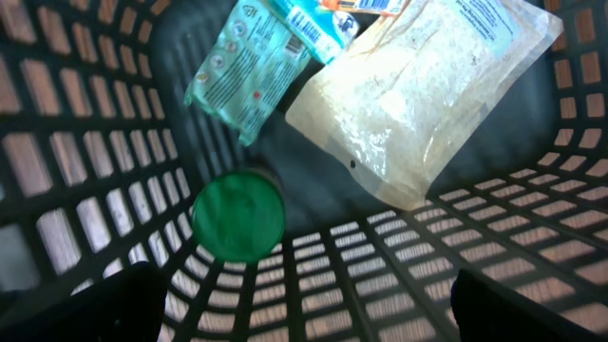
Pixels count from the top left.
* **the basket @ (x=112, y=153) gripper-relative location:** 0.116 metres left, then 0.000 metres up, then 0.101 metres forward
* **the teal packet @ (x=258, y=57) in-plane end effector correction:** 0.039 metres left, then 0.044 metres up
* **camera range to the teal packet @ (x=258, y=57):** 0.263 metres
